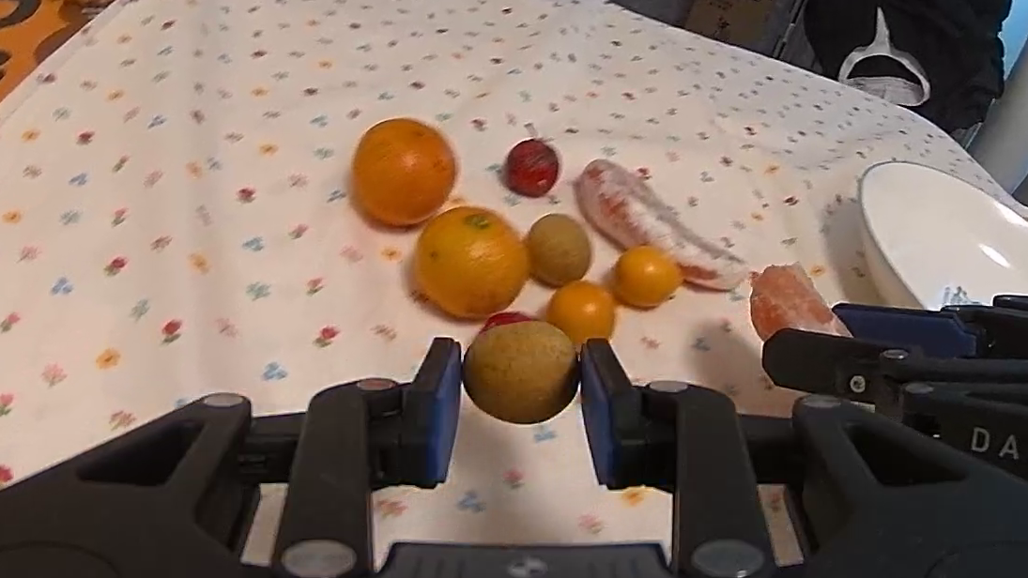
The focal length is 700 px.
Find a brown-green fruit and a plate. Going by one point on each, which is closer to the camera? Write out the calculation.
Brown-green fruit: pixel (518, 369), depth ≈ 14.6 cm
Plate: pixel (941, 242), depth ≈ 36.7 cm
Compare the depths: 14.6 < 36.7
Answer: brown-green fruit
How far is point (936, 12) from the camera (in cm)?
109.5
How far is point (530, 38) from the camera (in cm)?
45.1
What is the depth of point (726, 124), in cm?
43.3
